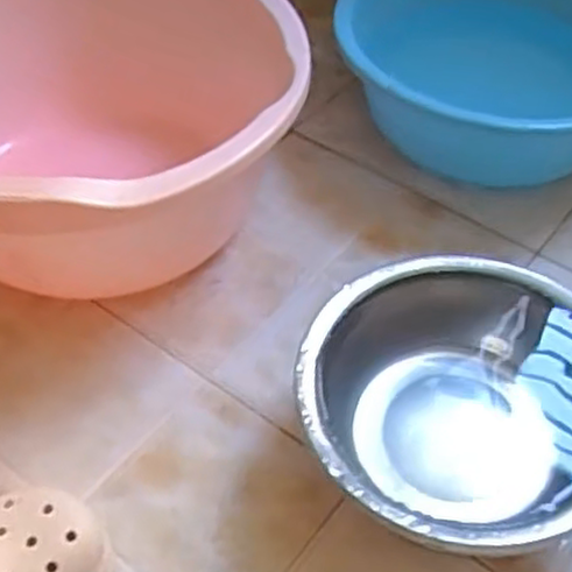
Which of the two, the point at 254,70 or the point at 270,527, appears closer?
the point at 270,527

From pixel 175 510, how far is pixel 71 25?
472 mm

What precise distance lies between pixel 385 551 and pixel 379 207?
0.335 meters

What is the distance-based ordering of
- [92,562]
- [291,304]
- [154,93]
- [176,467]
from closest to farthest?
[92,562] < [176,467] < [291,304] < [154,93]

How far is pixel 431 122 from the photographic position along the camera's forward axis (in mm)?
769

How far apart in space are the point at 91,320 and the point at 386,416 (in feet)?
0.854

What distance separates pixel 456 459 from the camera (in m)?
0.589

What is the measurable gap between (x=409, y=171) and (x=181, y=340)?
299 mm

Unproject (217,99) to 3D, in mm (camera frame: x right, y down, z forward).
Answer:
(-66, -178, 803)

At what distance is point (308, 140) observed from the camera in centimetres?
87.2

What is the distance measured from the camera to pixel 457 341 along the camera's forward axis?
61.4cm

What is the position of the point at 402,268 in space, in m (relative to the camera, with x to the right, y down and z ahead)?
(0.087, -0.013, 0.629)

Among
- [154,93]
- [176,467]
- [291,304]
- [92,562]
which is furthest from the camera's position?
[154,93]

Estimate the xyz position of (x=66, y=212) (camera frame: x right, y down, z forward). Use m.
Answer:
(-0.143, -0.048, 0.560)

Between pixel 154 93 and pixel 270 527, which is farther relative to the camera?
pixel 154 93

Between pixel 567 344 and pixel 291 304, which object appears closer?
pixel 567 344

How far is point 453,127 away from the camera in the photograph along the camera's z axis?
2.526ft

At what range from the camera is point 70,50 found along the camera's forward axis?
0.815m

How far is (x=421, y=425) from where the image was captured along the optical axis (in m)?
0.600

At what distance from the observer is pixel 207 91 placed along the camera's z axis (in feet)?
2.633

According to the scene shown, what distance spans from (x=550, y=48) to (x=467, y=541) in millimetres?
577

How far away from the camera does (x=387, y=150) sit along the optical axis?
850 mm

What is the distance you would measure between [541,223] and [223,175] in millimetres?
354
